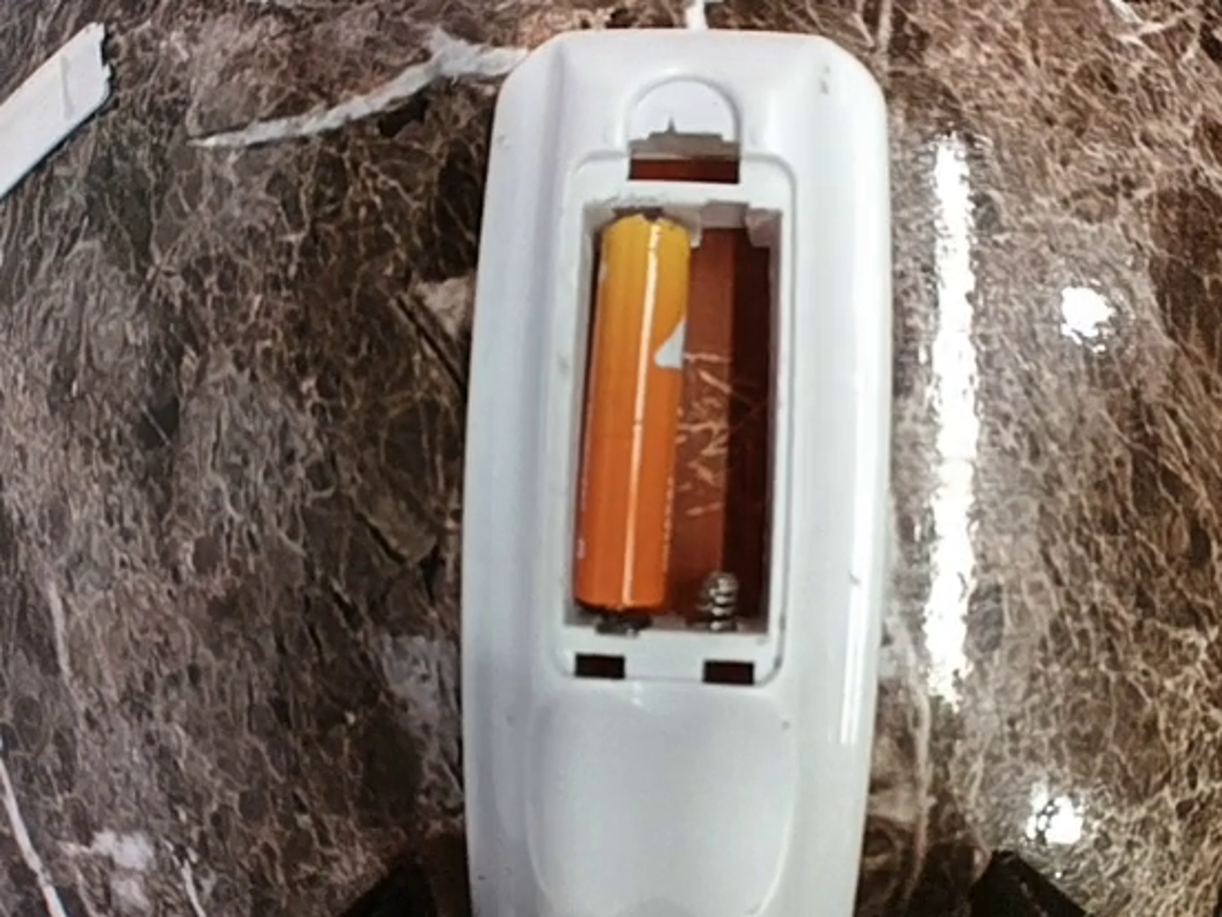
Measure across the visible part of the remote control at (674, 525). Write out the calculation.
True size ≈ 4.7 cm
Edges: (462, 521), (885, 530)
Size in pixels = √((885 - 462)² + (530 - 521)²) = 423 px
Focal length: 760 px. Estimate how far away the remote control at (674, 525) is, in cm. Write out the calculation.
Distance = focal length × true size / size in pixels = 760 × 4.7 / 423 = 8.4 cm
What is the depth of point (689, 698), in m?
0.078
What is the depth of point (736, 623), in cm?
8.0
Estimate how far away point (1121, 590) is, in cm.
9.7
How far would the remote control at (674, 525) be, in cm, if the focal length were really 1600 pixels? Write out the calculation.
Distance = focal length × true size / size in pixels = 1600 × 4.7 / 423 = 17.8 cm
